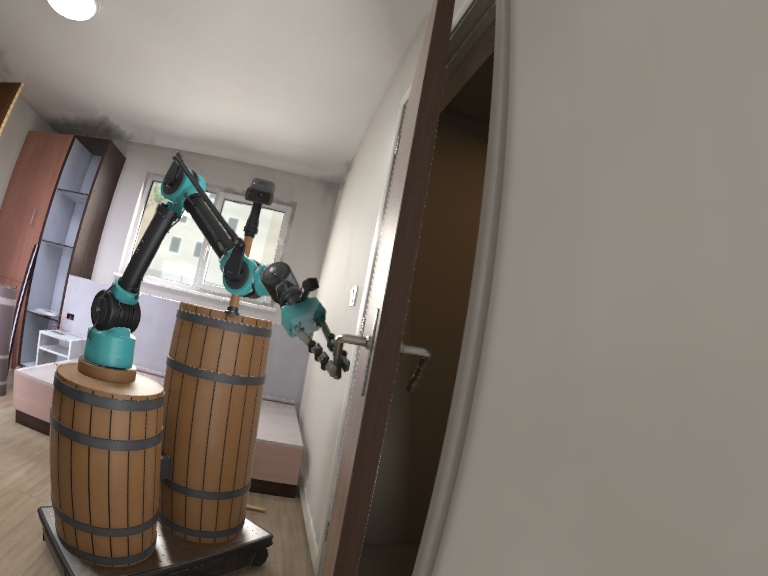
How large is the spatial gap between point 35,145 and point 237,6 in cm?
291.5

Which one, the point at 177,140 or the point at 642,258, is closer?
the point at 642,258

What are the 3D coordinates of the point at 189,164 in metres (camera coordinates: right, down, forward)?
(-1.969, -1.250, 3.450)

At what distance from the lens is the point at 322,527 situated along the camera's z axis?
130.2 centimetres

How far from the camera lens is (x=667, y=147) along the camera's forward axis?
28.2 cm

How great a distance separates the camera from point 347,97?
90.69 inches

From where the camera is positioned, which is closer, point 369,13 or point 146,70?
point 369,13

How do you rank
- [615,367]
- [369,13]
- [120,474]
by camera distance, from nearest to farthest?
[615,367]
[120,474]
[369,13]

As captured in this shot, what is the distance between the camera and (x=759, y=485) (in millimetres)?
144

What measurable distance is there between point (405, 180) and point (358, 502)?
0.540m

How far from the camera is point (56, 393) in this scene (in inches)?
30.89

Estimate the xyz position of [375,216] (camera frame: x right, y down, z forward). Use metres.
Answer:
(-0.036, -0.301, 1.610)

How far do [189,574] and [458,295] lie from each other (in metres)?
1.645

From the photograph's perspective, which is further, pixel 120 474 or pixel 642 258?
pixel 120 474

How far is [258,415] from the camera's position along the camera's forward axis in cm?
131.3

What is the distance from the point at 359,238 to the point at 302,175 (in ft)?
7.173

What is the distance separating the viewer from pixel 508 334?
0.506 m

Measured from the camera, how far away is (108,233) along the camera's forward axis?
3.172 metres

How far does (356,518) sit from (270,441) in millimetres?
1610

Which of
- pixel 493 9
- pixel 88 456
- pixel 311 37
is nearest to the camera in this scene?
pixel 88 456

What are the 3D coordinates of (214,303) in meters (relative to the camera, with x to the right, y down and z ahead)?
(-1.604, 0.147, 3.429)

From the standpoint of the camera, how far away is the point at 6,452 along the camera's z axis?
1198mm

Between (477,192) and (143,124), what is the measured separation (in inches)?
120.66
